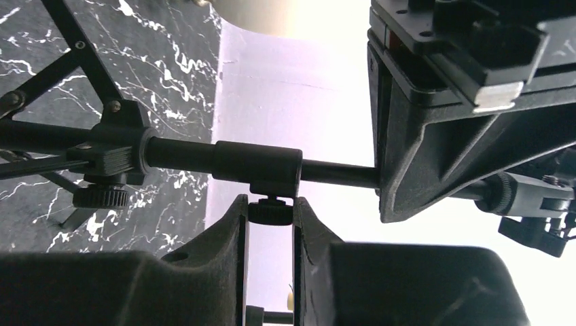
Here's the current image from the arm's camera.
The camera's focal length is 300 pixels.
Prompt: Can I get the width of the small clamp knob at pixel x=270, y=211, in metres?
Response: 0.018 metres

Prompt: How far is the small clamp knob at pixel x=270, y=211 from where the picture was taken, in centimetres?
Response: 11.9 centimetres

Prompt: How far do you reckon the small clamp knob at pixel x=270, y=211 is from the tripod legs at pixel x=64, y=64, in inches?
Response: 4.7 inches

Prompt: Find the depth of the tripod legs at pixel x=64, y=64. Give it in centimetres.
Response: 13.5 centimetres

